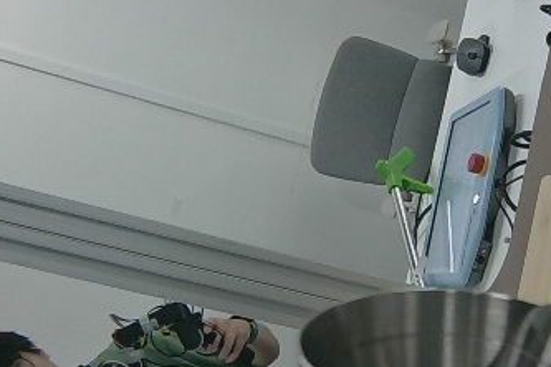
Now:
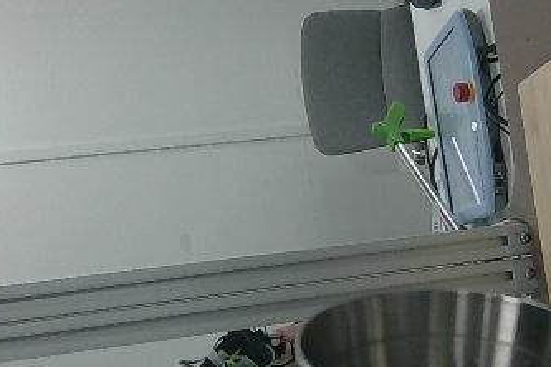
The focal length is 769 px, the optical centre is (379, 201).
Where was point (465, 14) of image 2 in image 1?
[506, 93]
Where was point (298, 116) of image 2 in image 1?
[304, 126]
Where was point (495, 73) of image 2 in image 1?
[518, 158]
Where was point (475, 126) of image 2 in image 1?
[477, 199]
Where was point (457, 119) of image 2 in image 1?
[460, 186]
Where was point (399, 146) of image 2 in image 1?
[396, 190]
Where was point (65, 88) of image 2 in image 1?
[96, 15]
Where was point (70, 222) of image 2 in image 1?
[49, 142]
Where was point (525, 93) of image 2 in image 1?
[547, 188]
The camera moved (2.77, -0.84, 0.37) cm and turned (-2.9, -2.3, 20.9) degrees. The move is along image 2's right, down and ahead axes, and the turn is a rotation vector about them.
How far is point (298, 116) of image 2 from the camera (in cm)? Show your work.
In image 1: (304, 126)
Lens distortion: small
With the camera's turn undone = (304, 126) rotated by (2.9, 2.3, -20.9) degrees = (305, 114)
Disparity in x = 305 - 298 = 7 px, too small to triangulate
Depth: about 265.3 cm
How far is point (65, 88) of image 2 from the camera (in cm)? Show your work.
In image 1: (96, 15)
Lens distortion: small
With the camera's turn undone = (96, 15) rotated by (2.9, 2.3, -20.9) degrees = (73, 85)
Disparity in x = 73 - 65 = 8 px, too small to triangulate
Depth: about 254.7 cm
